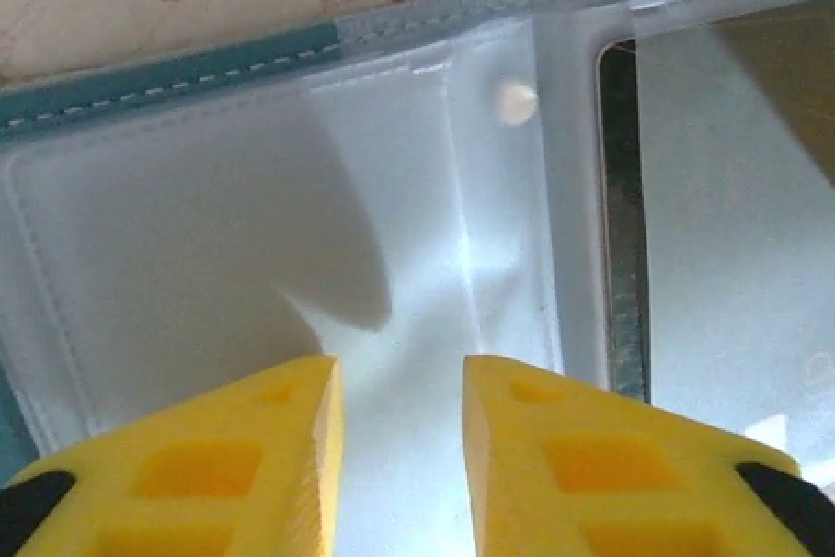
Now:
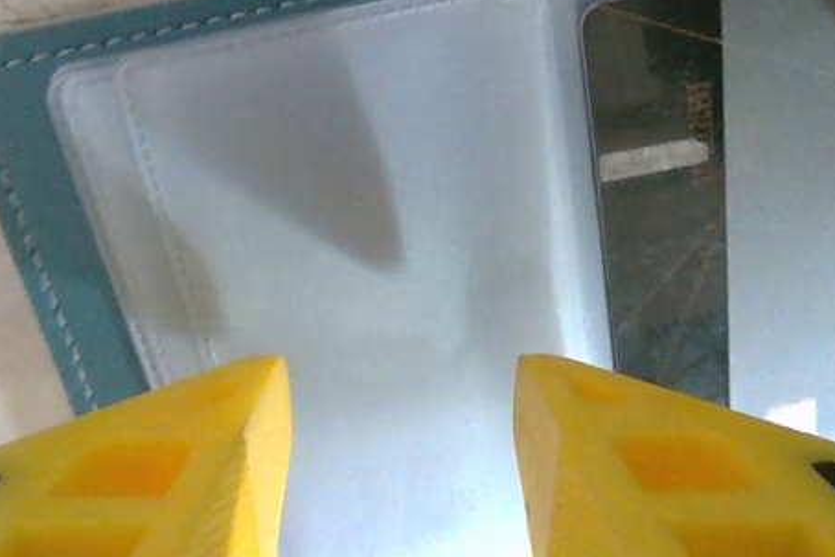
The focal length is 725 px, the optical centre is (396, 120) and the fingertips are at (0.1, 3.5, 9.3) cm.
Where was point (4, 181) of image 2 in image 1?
out of view
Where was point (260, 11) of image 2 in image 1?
[177, 87]
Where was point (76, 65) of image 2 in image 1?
out of view
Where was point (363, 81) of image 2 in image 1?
[284, 157]
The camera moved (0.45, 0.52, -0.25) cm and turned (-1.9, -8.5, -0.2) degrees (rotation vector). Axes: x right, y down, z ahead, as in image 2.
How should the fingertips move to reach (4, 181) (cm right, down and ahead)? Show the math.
Match in image 1: out of view, so can't triangulate
Estimated depth ≈ 9.9 cm
Right of the camera = (x − centre x) × depth ÷ focal length = (4 − 396) × 9.9 ÷ 725 = -5.4 cm
Down from the camera = (y − centre y) × depth ÷ focal length = (181 − 120) × 9.9 ÷ 725 = 0.8 cm
From the fingertips = (right, down, depth) − fingertips = (-5.4, 0.8, 9.9) − (0.1, 3.5, 9.3) = (-5.5, -2.7, 0.6) cm
Would closing now pinch that exact spot? no
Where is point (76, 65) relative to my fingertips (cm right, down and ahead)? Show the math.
Match in image 1: out of view, so can't triangulate
Estimated depth ≈ 9.5 cm
Right of the camera = (x − centre x) × depth ÷ focal length = (76 − 396) × 9.5 ÷ 725 = -4.2 cm
Down from the camera = (y − centre y) × depth ÷ focal length = (65 − 120) × 9.5 ÷ 725 = -0.7 cm
From the fingertips = (right, down, depth) − fingertips = (-4.2, -0.7, 9.5) − (0.1, 3.5, 9.3) = (-4.3, -4.2, 0.2) cm
Would closing now pinch that exact spot? no
